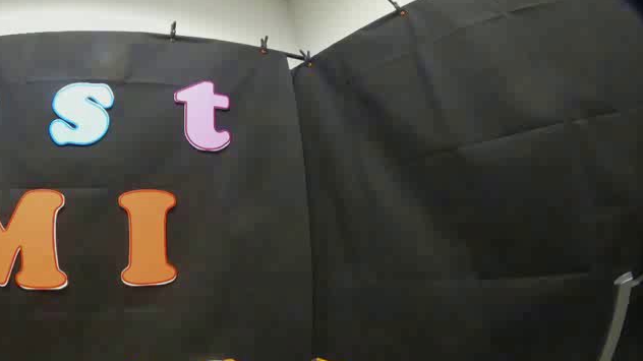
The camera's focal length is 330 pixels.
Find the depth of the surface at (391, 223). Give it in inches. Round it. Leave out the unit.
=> 36
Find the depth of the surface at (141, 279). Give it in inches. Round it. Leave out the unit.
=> 30
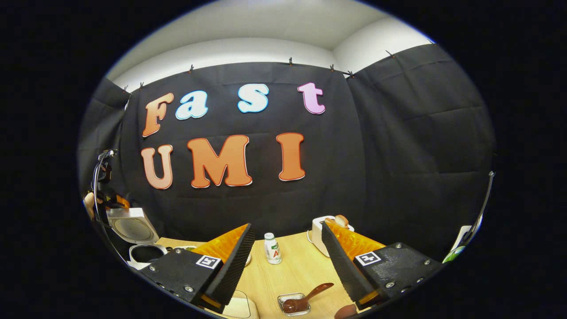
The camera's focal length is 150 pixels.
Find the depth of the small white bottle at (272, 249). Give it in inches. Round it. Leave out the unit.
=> 18
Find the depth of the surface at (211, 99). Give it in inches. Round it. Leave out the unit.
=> 28
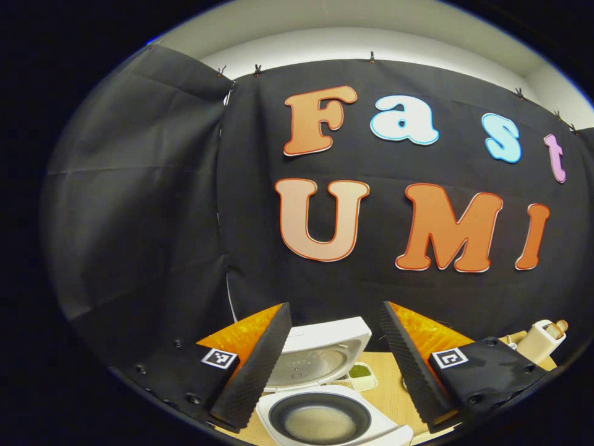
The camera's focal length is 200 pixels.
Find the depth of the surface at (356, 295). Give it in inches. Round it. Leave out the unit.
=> 25
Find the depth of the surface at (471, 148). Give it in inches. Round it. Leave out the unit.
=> 17
